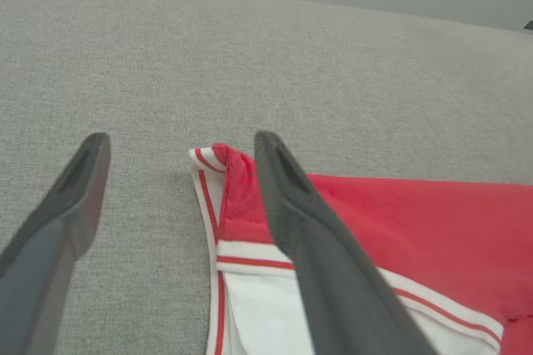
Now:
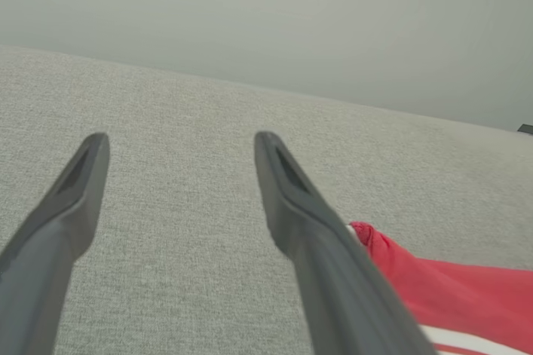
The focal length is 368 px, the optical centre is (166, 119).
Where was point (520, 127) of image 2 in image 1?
[527, 24]
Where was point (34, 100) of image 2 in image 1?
[7, 28]
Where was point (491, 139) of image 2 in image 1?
[495, 43]
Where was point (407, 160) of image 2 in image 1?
[405, 72]
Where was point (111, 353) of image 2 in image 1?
[103, 285]
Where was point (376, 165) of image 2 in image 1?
[372, 79]
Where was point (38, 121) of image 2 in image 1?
[13, 53]
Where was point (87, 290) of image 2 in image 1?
hidden
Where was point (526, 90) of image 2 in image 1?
out of view
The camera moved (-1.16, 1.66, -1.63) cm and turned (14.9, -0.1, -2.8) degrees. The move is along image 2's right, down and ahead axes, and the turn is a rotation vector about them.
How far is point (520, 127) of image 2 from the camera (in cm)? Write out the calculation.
In image 1: (527, 24)
Lens distortion: too large to triangulate
Depth by eye ≈ 77.8 cm
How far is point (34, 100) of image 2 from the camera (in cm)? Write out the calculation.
In image 1: (7, 28)
Lens distortion: small
With the camera's turn undone = (7, 28) rotated by (-14.9, 0.1, 2.8) degrees = (15, 118)
Shift in x = 15 - 34 = -19 px
Pixels from centre = 15 - 166 = -151 px
Depth = (focal length · move right - pixels from centre · move ahead) / shift = (368 · (-1.16) - (-151) · (-1.63)) / (-19) = (-426.88 - 246.13) / (-19) = -673.01 / (-19) = 35.4 cm
